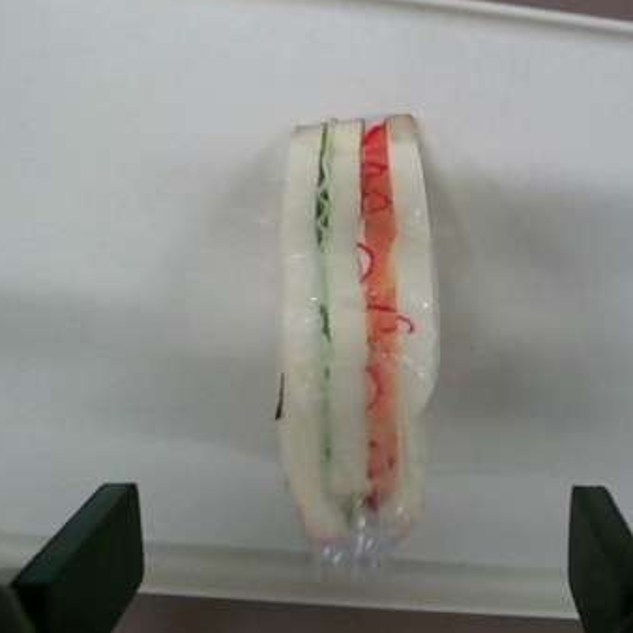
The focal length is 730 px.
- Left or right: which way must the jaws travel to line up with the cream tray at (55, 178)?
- It's left for the cream tray at (55, 178).
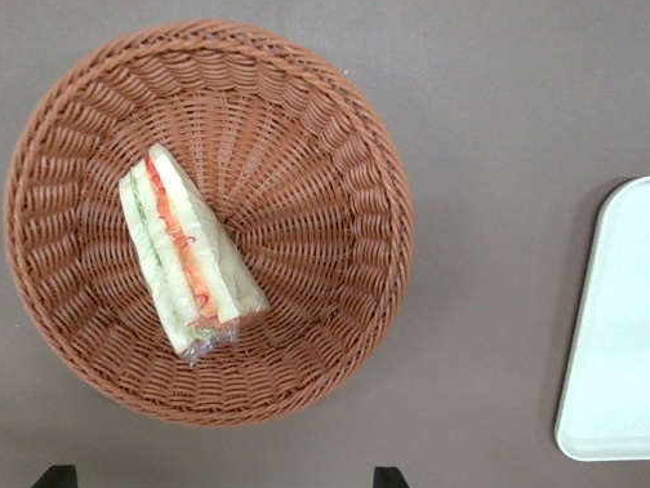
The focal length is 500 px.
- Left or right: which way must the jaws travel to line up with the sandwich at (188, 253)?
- It's left for the sandwich at (188, 253).
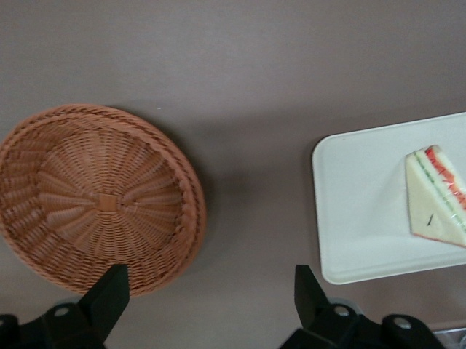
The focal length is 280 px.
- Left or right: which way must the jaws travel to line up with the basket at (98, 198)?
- It's left for the basket at (98, 198).
